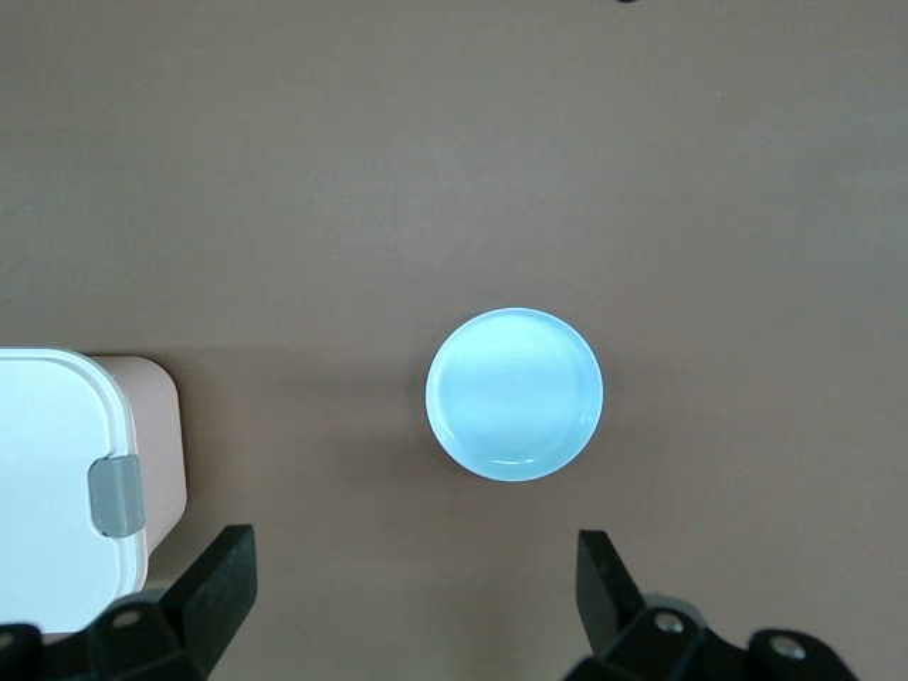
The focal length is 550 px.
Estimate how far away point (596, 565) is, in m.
0.128
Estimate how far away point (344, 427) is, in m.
0.593
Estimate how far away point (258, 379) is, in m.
0.586
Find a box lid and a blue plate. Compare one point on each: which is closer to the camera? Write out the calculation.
Box lid: pixel (74, 554), depth ≈ 44.0 cm
Blue plate: pixel (515, 393), depth ≈ 58.6 cm
Depths: 44.0 < 58.6
Closer: box lid
